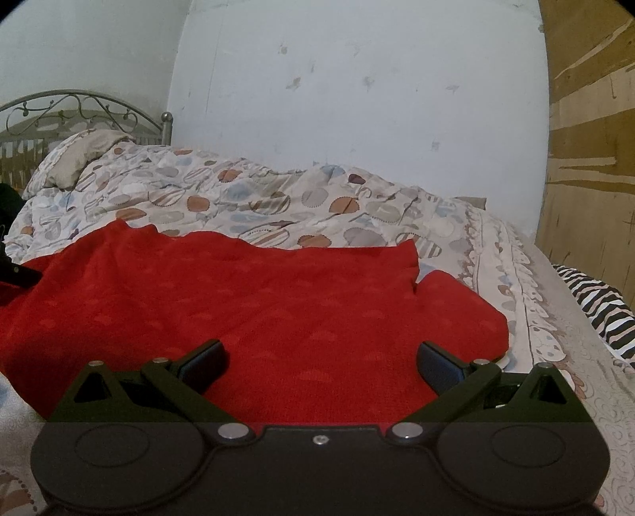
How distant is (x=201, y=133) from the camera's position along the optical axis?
1671 millimetres

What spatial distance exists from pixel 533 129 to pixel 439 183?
63.0 cm

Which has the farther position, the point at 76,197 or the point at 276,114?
the point at 276,114

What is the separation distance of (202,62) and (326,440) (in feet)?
7.314

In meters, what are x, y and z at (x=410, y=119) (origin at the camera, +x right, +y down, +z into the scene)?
(0.446, -0.775, 1.305)

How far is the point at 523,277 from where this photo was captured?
36.9 cm

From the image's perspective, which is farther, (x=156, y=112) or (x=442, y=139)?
(x=156, y=112)

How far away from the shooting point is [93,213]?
1.560 feet

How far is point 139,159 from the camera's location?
766 mm

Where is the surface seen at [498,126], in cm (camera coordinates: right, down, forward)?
(89.0, -74.3, 116.3)

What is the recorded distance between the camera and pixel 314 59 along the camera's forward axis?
1.342m

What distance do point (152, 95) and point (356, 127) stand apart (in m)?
1.409

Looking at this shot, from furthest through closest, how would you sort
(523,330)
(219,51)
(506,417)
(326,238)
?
1. (219,51)
2. (326,238)
3. (523,330)
4. (506,417)

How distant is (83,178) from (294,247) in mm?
814

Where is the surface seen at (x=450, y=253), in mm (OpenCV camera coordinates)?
(209, -32, 451)

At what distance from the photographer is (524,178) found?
1192mm

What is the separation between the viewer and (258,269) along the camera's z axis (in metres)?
0.264

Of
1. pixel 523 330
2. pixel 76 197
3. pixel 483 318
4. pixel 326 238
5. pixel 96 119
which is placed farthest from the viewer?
pixel 96 119

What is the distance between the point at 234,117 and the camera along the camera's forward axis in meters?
1.577

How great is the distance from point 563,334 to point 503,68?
1.574 metres

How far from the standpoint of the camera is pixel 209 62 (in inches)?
59.33

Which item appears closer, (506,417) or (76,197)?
(506,417)

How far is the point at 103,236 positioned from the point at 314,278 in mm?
256
